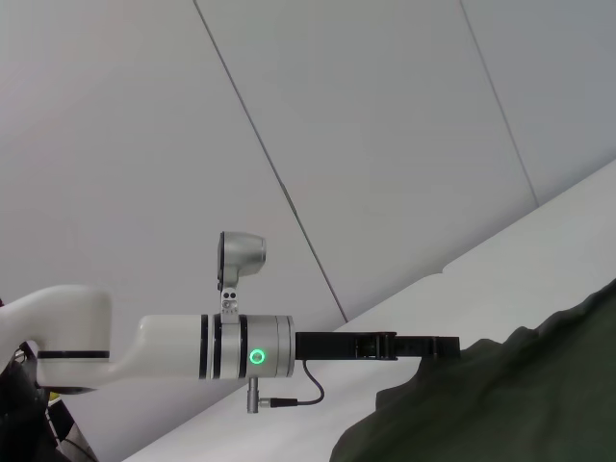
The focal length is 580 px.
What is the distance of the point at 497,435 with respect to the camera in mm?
458

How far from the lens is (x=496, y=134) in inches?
36.69

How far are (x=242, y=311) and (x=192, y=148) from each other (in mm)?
240

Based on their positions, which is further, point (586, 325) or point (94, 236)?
point (94, 236)

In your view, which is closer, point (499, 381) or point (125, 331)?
point (499, 381)

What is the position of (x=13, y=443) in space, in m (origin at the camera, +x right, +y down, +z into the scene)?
(-0.763, 0.535, 1.494)

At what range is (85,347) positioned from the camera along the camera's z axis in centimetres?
48.9

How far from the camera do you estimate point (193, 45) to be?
0.776 m

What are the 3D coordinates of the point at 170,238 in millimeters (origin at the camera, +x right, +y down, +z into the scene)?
(-195, 7, 796)

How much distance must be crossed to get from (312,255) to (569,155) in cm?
47.0

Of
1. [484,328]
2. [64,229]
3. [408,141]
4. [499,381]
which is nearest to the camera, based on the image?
[499,381]

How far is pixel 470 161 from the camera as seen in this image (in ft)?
3.031

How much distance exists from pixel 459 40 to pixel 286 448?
63.8cm

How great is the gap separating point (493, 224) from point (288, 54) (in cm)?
42.5

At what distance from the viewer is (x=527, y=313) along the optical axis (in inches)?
25.28

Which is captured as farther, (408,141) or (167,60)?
(408,141)

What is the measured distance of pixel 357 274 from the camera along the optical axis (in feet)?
2.915

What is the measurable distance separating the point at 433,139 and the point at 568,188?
26.5 cm

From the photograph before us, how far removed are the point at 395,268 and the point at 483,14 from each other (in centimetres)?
40.9

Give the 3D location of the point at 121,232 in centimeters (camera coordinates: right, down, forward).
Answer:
(-25.4, -0.1, 77.5)

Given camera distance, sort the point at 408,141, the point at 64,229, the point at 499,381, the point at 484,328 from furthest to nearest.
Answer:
the point at 408,141
the point at 64,229
the point at 484,328
the point at 499,381

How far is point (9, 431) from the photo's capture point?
1.473 metres

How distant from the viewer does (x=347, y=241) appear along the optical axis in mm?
877
